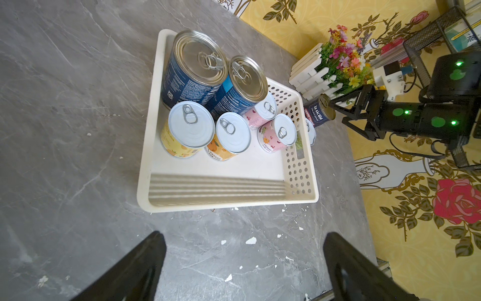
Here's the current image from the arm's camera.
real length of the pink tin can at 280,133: 9.6 centimeters
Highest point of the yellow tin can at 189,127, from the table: 6.3 centimeters
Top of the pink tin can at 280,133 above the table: 6.4 centimeters
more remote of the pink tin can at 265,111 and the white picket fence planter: the white picket fence planter
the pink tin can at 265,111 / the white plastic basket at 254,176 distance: 14.1 centimeters
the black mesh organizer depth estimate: 58.4 centimeters
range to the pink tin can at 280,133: 38.6 centimeters
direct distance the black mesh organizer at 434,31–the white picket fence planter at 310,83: 48.1 centimeters
